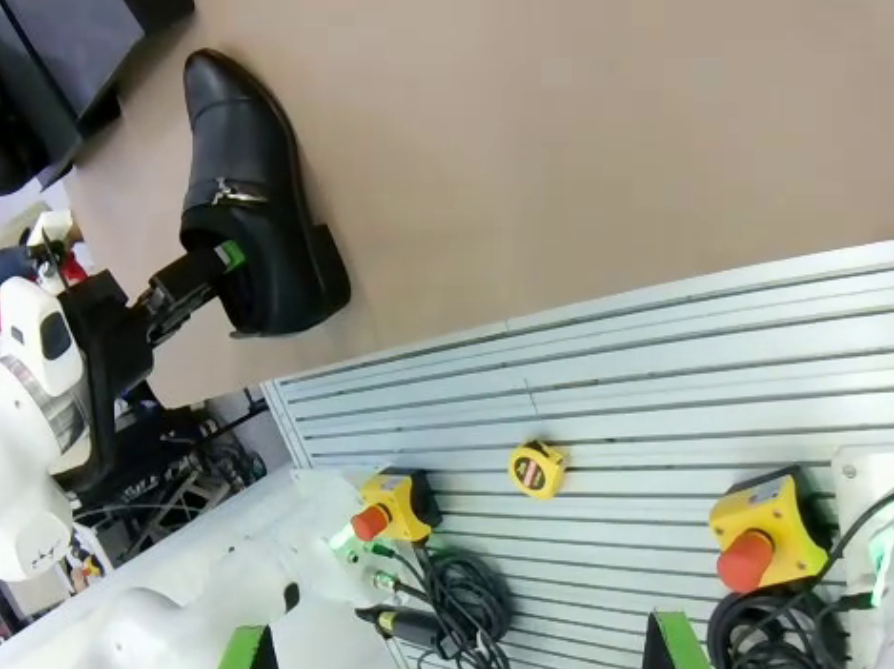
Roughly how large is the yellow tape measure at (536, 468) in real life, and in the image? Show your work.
True size ≈ 6.0 cm
Edge pixels: (511, 456), (561, 481)
Apparent size = √((561 − 511)² + (481 − 456)²) = 56 px
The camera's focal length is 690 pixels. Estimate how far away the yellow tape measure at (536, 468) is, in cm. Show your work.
Depth = focal length × true size ÷ apparent size = 690 × 6.0 ÷ 56 = 73.9 cm
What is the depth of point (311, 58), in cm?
47.4
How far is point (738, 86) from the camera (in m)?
0.30
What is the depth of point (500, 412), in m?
0.73
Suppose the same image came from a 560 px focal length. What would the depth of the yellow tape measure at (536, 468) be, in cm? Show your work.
Depth = focal length × true size ÷ apparent size = 560 × 6.0 ÷ 56 = 60.0 cm
